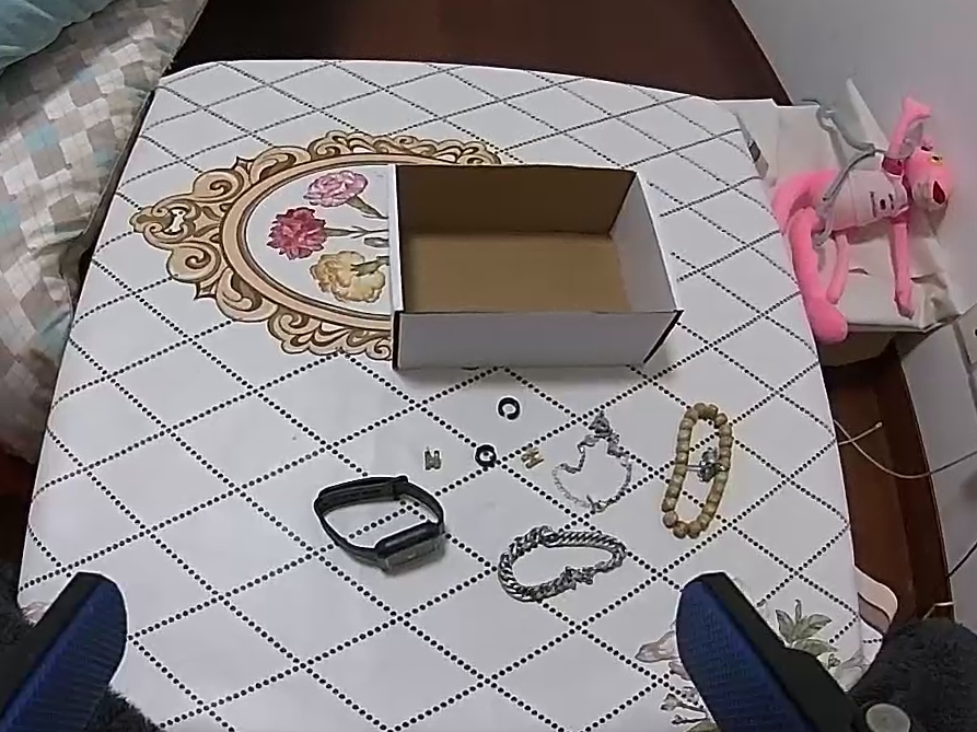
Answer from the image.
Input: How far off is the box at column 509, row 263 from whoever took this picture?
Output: About 48 centimeters
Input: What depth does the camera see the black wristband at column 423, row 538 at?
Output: About 36 centimeters
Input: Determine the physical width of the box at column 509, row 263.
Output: About 19 centimeters
